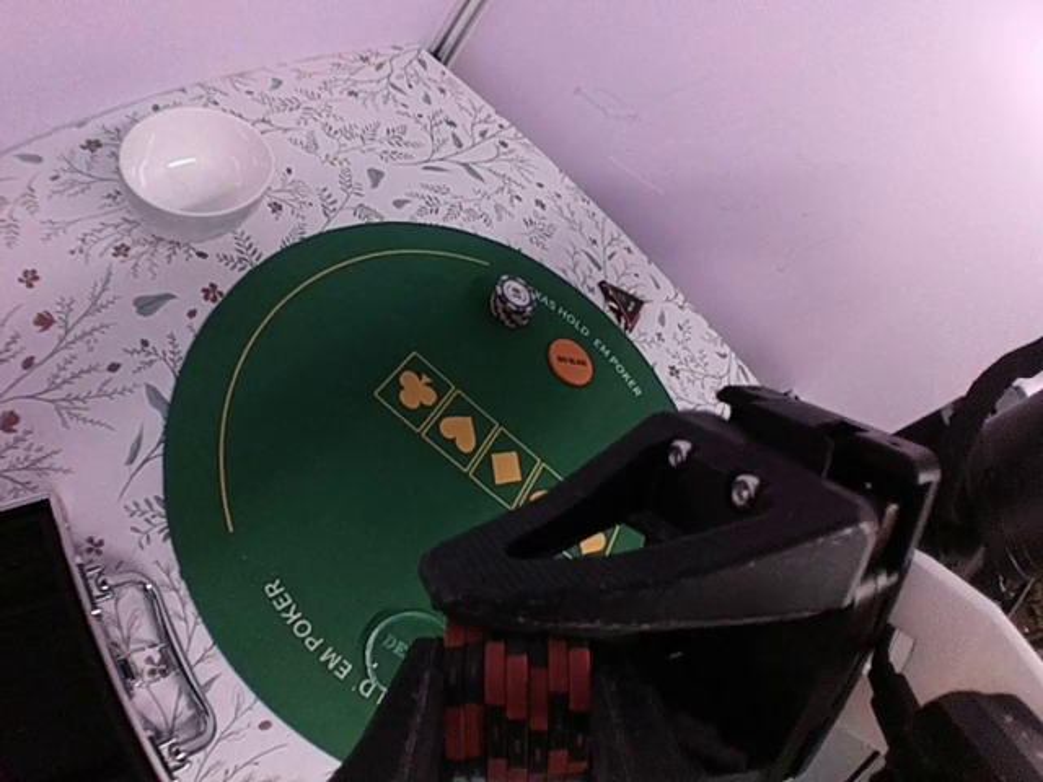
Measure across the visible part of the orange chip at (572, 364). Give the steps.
Real size ≈ 5.1 cm
Opposite edges: (552, 344), (590, 382)
Size in pixels = sqrt((590 - 552)^2 + (382 - 344)^2) = 54 px
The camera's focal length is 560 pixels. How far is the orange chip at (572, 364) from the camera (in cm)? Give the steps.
Depth = focal length * real size / size in pixels = 560 * 5.1 / 54 = 52.9 cm
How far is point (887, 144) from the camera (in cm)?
52.3
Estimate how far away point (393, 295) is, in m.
0.445
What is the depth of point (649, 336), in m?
0.619
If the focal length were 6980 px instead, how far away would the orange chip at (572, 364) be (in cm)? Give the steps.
Depth = focal length * real size / size in pixels = 6980 * 5.1 / 54 = 659.2 cm
